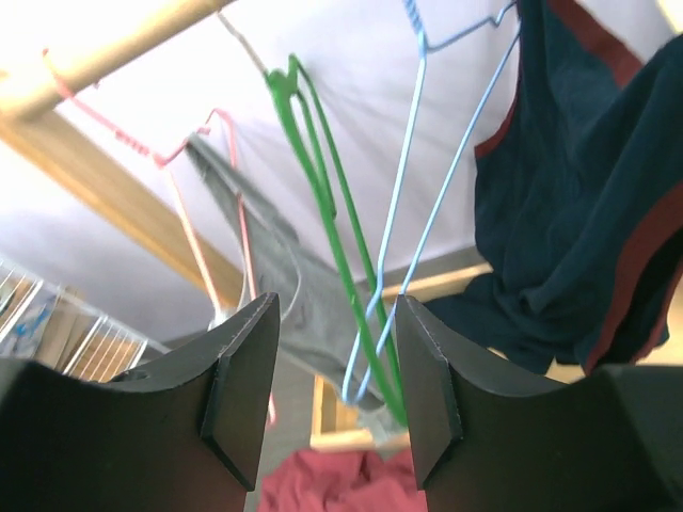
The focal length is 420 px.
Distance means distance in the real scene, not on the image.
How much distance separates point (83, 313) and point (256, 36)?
472mm

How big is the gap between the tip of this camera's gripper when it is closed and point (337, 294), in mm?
362

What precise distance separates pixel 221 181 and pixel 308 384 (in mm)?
413

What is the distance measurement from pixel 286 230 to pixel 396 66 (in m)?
0.233

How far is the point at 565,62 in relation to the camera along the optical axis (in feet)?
1.051

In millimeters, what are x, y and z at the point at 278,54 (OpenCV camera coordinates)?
(-75, -230, 476)

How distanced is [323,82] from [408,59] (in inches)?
4.04

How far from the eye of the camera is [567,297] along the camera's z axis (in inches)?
15.29

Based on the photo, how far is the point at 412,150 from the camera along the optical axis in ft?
1.918

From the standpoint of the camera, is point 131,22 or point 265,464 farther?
point 265,464

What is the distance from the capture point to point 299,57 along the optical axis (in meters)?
0.478

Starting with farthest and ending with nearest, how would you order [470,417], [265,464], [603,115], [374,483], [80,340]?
[265,464]
[80,340]
[374,483]
[603,115]
[470,417]

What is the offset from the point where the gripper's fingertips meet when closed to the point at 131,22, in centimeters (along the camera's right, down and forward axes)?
(-12.3, -15.6, 9.6)

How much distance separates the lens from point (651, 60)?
194mm

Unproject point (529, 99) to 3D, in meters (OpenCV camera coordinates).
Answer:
(0.183, -0.153, 0.407)

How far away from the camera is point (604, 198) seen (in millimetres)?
258

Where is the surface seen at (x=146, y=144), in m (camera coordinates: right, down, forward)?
(-0.265, -0.150, 0.561)

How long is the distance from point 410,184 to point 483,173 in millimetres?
113

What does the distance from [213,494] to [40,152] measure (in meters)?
0.326

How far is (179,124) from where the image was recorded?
1.771 ft

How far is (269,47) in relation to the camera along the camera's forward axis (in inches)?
18.46

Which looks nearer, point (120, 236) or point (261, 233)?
point (261, 233)

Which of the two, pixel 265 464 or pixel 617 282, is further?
pixel 265 464

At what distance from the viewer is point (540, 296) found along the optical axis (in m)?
0.414

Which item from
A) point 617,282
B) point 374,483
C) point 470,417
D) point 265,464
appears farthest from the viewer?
point 265,464

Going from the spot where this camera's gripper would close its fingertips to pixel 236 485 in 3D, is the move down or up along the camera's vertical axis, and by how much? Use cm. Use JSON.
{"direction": "down", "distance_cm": 3.4}

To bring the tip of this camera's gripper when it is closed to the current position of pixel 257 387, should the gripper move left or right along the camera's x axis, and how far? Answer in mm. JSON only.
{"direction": "left", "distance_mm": 20}
